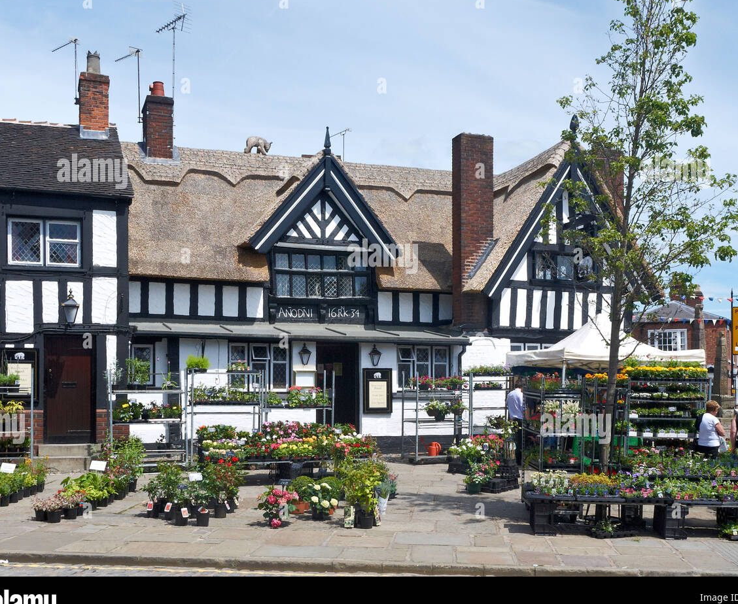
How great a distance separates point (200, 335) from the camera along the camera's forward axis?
20560 mm

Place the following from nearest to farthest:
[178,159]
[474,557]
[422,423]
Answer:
[474,557]
[422,423]
[178,159]

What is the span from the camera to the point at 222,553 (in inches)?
395

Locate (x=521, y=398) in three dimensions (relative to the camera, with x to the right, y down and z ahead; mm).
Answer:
(3630, 2302, 19580)

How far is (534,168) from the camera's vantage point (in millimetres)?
25285

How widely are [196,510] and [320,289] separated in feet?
38.8

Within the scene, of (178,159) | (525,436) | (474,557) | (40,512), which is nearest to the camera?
(474,557)

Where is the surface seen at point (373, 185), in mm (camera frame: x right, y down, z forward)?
(163, -3872, 27155)

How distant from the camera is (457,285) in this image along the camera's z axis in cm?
2367

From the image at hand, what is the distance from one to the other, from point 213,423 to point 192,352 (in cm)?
235

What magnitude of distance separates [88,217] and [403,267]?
29.8 ft

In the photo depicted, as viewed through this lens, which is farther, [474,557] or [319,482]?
[319,482]

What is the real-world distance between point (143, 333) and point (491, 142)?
37.2 feet

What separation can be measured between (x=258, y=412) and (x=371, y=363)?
3.86m

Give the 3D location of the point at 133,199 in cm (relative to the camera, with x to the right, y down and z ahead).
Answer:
(-616, -269, 2150)

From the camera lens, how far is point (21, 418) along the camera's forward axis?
58.2 feet

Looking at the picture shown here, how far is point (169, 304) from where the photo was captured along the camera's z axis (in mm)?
21941

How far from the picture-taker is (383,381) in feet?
73.0

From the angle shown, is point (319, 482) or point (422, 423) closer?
point (319, 482)

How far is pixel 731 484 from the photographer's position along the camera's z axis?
11.7 metres

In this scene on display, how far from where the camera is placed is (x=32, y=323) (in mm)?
19271

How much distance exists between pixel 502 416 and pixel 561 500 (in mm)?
10187

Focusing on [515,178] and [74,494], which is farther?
[515,178]
